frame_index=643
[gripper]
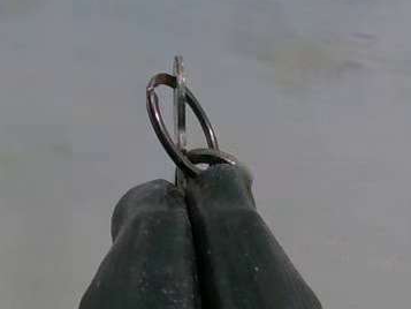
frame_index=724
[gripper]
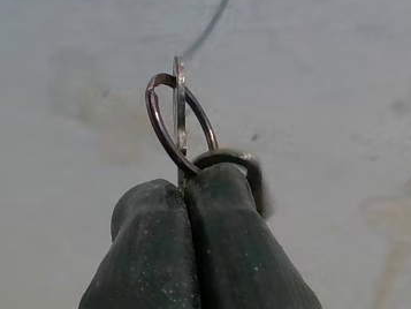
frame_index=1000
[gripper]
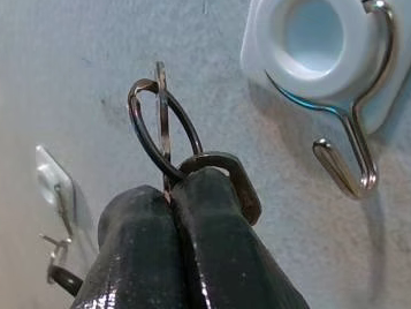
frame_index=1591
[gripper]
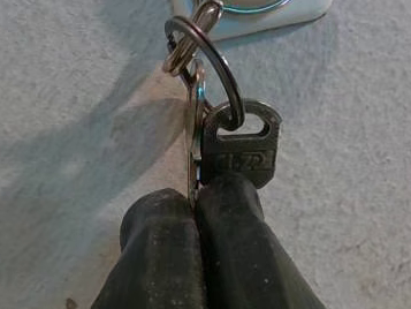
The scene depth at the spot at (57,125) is 12 cm.
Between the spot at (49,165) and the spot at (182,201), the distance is 4 cm.
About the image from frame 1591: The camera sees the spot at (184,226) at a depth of 8 cm.
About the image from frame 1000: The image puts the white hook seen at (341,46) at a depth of 11 cm.
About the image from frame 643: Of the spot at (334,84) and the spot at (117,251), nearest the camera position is the spot at (117,251).
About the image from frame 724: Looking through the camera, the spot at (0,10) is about 35 cm away.
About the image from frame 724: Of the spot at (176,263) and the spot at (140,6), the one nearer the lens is the spot at (176,263).
